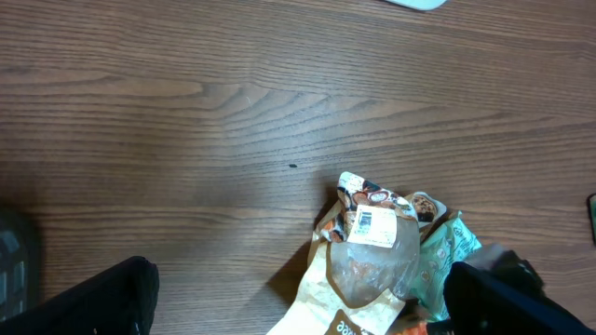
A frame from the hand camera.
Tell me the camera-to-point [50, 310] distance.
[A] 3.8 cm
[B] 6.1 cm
[B]
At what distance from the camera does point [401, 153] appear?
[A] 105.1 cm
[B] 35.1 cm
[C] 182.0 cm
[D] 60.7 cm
[B]
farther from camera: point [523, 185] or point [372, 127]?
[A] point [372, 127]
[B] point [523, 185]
[B]
